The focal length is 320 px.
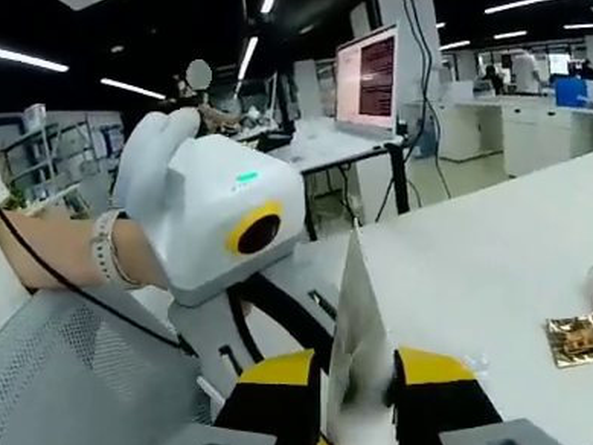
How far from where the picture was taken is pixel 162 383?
269mm

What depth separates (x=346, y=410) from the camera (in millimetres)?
102

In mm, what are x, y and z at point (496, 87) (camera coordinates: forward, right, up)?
(3295, 2503, 1754)

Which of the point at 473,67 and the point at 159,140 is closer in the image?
the point at 159,140

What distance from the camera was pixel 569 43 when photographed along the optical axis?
311.7 centimetres

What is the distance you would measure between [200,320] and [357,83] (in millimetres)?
703

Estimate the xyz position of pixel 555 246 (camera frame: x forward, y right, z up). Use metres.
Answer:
(0.346, 0.360, -0.039)

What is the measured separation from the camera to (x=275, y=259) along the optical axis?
0.179 m

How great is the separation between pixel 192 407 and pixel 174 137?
0.259 meters

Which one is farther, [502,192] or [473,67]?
[473,67]

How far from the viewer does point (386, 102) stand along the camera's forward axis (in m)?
0.595

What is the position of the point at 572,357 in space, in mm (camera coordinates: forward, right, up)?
(188, 235, -127)

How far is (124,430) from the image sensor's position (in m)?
0.206

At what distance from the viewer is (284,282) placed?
17.9 cm

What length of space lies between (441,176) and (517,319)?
9.414 feet

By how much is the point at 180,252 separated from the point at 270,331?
0.261 meters

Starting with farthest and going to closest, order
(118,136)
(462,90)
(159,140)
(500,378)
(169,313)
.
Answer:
(118,136)
(462,90)
(500,378)
(169,313)
(159,140)

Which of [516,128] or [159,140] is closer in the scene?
[159,140]

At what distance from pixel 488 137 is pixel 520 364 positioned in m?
3.624

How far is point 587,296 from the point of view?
0.240m

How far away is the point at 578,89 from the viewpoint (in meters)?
1.610

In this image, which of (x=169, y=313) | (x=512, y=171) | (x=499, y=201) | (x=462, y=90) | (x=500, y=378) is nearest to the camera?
(x=169, y=313)

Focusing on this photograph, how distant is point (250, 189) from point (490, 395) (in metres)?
0.241
